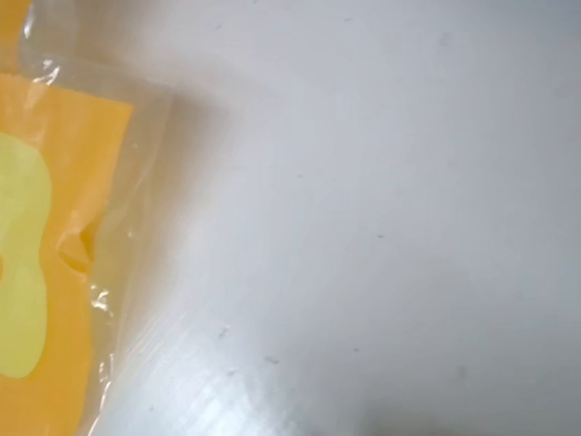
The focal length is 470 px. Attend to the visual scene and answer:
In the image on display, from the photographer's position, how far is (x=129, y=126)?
13.8 cm

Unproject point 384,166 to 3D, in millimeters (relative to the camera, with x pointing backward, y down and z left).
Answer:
(-133, -13, -24)

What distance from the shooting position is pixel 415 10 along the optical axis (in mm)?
140

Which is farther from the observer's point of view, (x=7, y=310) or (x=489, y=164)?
(x=7, y=310)

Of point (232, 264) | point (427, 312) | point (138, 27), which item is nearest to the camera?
point (427, 312)

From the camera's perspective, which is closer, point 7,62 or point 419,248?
point 419,248

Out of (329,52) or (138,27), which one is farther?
(138,27)

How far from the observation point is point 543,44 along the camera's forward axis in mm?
126

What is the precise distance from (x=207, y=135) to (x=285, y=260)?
49mm

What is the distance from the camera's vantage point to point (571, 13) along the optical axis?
12.6cm

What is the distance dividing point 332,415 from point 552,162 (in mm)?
77

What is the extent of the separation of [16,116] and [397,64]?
0.12 m

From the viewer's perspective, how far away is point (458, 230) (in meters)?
0.12

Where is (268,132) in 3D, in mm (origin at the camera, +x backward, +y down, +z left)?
(-147, -25, 8)

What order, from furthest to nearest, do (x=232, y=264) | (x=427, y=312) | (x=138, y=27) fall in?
(x=138, y=27)
(x=232, y=264)
(x=427, y=312)

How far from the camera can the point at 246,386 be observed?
133 mm

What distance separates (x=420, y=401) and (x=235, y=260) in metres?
0.06

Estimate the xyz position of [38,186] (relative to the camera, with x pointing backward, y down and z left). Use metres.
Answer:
(-0.142, -0.010, 0.083)

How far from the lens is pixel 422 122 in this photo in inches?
5.20

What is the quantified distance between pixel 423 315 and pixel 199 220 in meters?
0.07

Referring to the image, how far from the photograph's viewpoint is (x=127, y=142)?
0.456ft

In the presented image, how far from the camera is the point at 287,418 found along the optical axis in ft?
0.42

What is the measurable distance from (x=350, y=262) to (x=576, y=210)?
0.166ft
